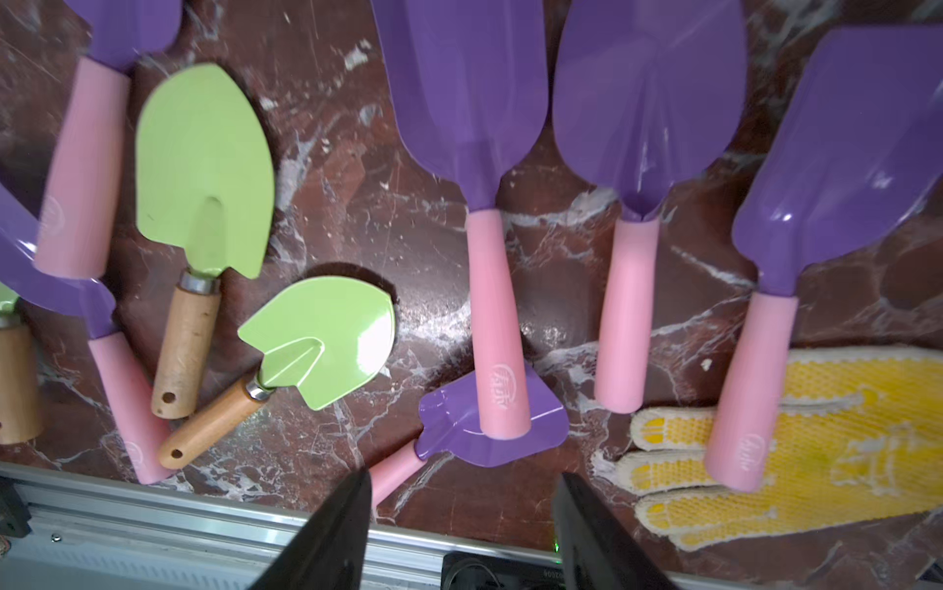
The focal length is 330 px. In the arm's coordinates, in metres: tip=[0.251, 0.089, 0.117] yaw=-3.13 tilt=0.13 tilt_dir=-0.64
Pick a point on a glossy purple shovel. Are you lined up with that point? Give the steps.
Glossy purple shovel: at (852, 166)
Going straight down, the gripper lands at: (478, 352)
Error right in the image ≈ 0.154 m
Error up in the image ≈ 0.079 m
Image right, in the arm's axes = (cos(yaw), sin(yaw)) = (cos(-3.13), sin(-3.13)) = (-1.000, -0.012)
Image up, in the arm's axes = (-sin(yaw), cos(yaw)) = (0.012, -1.000)
Move = error right × image right + error up × image up = 0.154 × (-1.000, -0.012) + 0.079 × (0.012, -1.000) = (-0.153, -0.081) m
Goal = tip + move = (0.251, 0.089) + (-0.153, -0.081) = (0.098, 0.008) m
Length of the move = √((-0.153)² + (-0.081)²) = 0.173 m
Lined up (within 0.02 m)? 0.173 ≥ 0.02, so no
